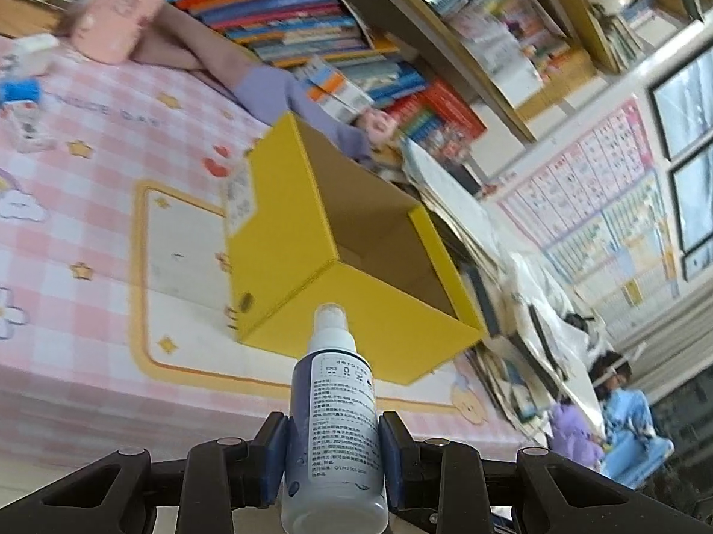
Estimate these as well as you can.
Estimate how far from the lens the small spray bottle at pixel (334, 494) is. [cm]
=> 11.1 cm
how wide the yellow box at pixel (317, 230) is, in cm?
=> 29.6 cm
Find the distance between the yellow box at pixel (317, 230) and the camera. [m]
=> 0.331 m
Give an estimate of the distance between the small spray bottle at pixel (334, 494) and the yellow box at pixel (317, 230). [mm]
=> 246 mm
